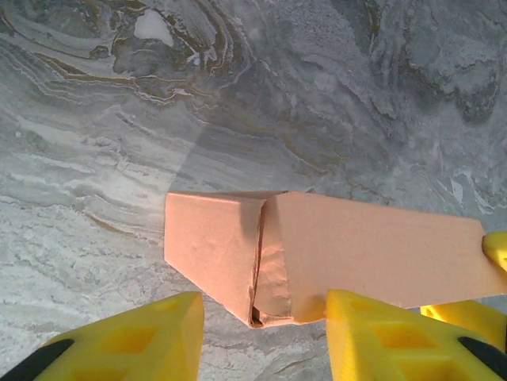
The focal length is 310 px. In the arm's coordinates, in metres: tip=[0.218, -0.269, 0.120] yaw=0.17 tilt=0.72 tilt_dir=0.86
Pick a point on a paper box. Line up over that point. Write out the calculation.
Paper box: at (266, 253)
Spot straight below the gripper: (235, 292)
Gap right in the picture ≈ 0.005 m
Gap up in the picture ≈ 0.014 m
Picture right, in the arm's axes = (cos(yaw), sin(yaw)) = (cos(0.17), sin(0.17)) = (0.986, 0.169)
Picture up, in the arm's axes = (-sin(yaw), cos(yaw)) = (-0.169, 0.986)
Move = gap right × picture right + gap up × picture up = 0.005 × (0.986, 0.169) + 0.014 × (-0.169, 0.986) = (0.003, 0.015) m
Target = tip + move = (0.218, -0.269) + (0.003, 0.015) = (0.221, -0.254) m
Length of the move = √(0.003² + 0.015²) = 0.015 m
Already lined up (within 0.02 m)? 0.015 < 0.02, so yes
